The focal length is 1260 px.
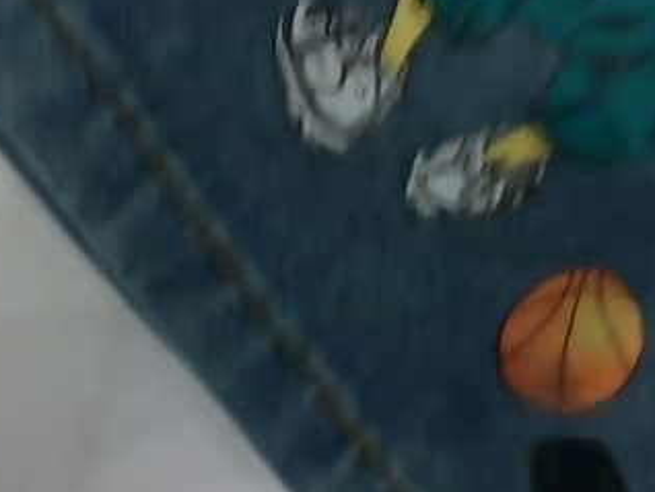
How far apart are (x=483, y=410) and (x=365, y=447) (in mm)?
23

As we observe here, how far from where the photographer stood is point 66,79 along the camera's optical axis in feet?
0.649

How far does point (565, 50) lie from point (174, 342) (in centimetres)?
8.3

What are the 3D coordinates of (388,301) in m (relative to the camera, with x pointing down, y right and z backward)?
(0.010, 0.011, -0.219)

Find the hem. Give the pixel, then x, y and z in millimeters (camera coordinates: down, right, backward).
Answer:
(182, 227), at (-3, -24, -208)

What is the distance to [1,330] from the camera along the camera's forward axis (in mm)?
211

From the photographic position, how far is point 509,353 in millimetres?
227

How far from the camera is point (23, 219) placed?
0.206m

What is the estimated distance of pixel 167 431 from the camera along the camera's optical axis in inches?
8.74

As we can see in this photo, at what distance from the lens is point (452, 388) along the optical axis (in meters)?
0.227

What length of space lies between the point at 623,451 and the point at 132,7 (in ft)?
0.402

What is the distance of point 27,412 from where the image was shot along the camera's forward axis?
0.216m

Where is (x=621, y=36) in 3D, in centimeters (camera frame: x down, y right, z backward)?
(-3.6, 5.0, -21.2)

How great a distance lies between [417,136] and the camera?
21.1cm

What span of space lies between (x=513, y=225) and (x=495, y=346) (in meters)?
0.023
